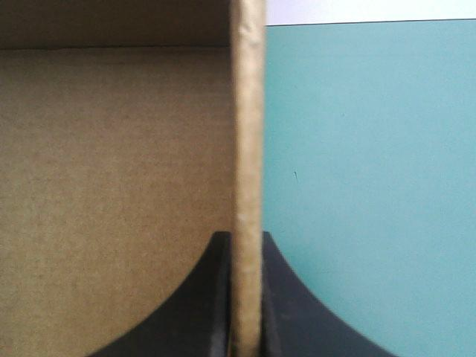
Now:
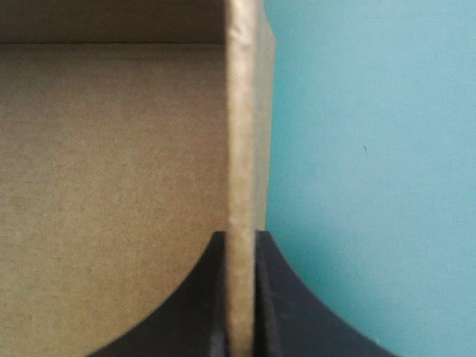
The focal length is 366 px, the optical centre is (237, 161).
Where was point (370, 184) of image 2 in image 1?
[296, 205]
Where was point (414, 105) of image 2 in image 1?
[337, 135]
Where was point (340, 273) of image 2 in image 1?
hidden
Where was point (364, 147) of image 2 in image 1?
[294, 172]
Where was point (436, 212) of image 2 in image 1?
[352, 231]
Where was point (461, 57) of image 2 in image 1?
[378, 95]
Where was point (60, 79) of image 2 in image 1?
out of view
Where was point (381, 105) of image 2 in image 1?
[309, 135]
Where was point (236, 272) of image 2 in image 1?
moved
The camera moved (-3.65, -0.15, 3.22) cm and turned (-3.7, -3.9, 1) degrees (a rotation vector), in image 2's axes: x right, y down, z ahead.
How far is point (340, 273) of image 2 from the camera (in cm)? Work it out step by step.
Match in image 1: hidden, so can't triangulate
Depth ≈ 32.5 cm
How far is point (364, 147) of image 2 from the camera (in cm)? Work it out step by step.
Match in image 1: (294, 172)
Lens distortion: small
Without the rotation = (294, 172) rotated by (3.7, 3.9, -1) degrees = (320, 147)
Shift in x = 320 - 364 = -44 px
Pixels from centre = 320 - 237 = 83 px
Depth = (focal length · move right - pixels from centre · move ahead) / shift = (366 · (-3.65) - 83 · 3.22) / (-44) = (-1335.9 - 267.26) / (-44) = -1603.16 / (-44) = 36.4 cm
